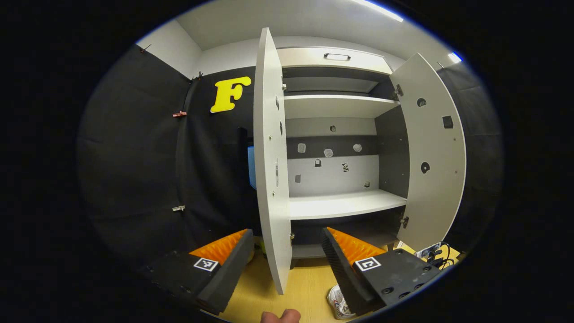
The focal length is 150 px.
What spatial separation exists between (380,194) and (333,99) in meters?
0.51

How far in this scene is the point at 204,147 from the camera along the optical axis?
80.9cm

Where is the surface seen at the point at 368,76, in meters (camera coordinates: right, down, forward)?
(0.363, -0.435, 0.448)

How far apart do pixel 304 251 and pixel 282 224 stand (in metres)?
0.30

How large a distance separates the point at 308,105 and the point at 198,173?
79.9cm

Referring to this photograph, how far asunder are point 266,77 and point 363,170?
67.9 centimetres

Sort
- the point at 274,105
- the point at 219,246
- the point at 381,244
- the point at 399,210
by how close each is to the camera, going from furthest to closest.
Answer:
the point at 399,210, the point at 381,244, the point at 274,105, the point at 219,246

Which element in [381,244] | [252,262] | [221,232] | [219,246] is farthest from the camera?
[221,232]

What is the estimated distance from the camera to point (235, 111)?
852 mm

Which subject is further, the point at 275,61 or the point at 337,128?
the point at 337,128

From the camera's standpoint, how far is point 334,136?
685 millimetres

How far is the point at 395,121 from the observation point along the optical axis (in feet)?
1.51

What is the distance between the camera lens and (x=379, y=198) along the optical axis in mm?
494

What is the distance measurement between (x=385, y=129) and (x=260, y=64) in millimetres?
640

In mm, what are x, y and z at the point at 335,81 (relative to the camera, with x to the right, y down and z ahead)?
(235, -440, 556)

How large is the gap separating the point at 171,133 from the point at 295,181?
2.798 feet

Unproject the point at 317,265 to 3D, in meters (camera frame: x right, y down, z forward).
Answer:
(0.135, 0.516, 0.470)

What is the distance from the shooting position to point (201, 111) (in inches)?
32.25

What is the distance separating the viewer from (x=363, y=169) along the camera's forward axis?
67.6 centimetres

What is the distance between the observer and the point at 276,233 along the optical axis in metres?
0.22

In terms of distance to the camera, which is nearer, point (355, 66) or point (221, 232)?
point (355, 66)

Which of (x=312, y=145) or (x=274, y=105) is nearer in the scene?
(x=274, y=105)

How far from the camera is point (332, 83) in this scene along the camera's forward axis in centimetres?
57.1
